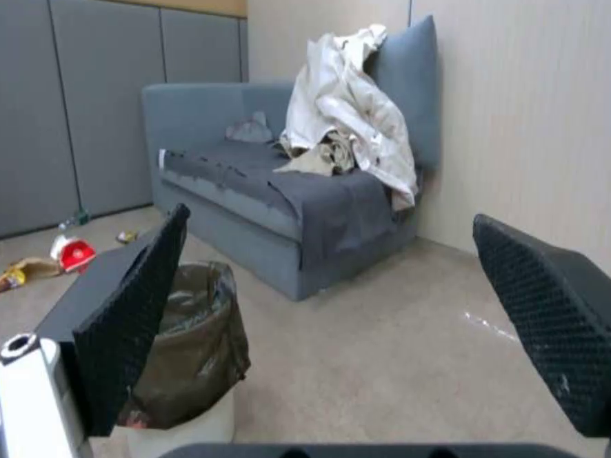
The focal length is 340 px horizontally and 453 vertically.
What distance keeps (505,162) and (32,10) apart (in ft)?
6.99

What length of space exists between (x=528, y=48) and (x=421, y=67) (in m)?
0.36

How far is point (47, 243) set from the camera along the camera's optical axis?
157.1 centimetres

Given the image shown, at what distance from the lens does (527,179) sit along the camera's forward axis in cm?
121.5

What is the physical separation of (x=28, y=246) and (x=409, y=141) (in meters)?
1.76

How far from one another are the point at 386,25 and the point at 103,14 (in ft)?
4.72

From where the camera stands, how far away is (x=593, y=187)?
108.7 centimetres

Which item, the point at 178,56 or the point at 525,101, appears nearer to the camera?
the point at 525,101

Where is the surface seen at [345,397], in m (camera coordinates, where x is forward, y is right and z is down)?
(0.756, 0.089, 0.285)

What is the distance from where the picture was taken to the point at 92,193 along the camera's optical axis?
183.8 cm

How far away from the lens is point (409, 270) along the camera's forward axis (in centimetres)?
129.8

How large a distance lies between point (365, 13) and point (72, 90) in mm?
1500

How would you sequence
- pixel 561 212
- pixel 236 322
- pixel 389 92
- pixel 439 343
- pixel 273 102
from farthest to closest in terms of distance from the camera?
1. pixel 273 102
2. pixel 389 92
3. pixel 561 212
4. pixel 439 343
5. pixel 236 322

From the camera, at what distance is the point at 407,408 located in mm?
736

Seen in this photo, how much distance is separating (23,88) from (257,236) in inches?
52.33

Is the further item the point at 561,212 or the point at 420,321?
the point at 561,212

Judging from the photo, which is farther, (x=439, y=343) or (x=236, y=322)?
(x=439, y=343)

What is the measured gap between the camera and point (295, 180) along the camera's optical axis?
1.13 meters

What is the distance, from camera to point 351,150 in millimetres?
1296

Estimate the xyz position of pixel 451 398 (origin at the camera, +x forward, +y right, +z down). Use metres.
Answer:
(0.760, 0.332, 0.289)

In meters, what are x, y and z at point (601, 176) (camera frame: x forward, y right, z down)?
(1.069, 0.953, -0.126)

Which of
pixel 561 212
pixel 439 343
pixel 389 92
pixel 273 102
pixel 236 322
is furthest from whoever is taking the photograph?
pixel 273 102

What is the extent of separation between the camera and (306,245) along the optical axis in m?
1.03
